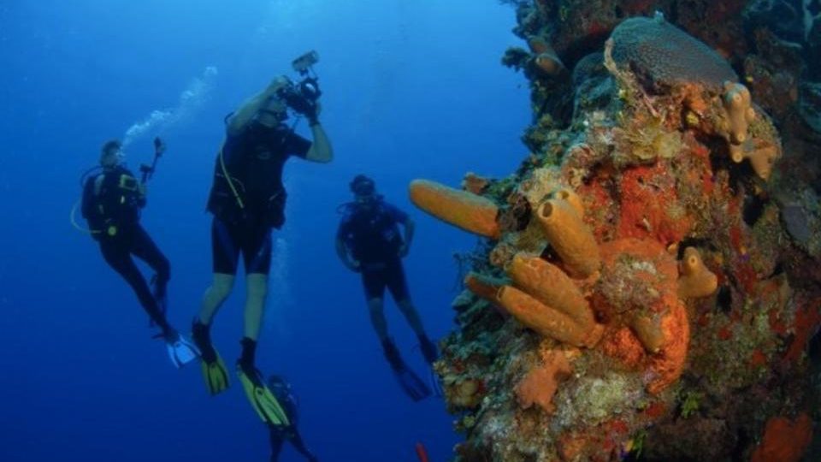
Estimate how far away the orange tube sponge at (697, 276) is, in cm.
259.4
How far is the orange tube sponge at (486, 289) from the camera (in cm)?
286.5
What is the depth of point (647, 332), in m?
2.488
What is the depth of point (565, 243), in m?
2.346
